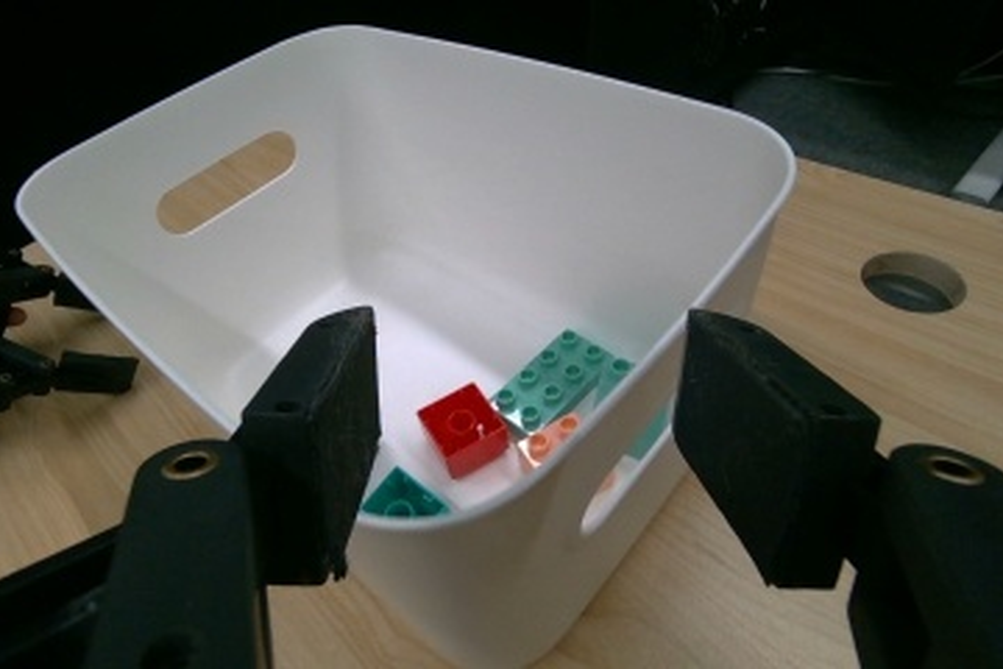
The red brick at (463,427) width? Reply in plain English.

Just about 34 millimeters.

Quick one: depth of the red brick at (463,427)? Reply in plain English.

Its depth is about 289 millimeters.

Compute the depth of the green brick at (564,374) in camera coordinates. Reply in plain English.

About 300 millimeters from the camera.

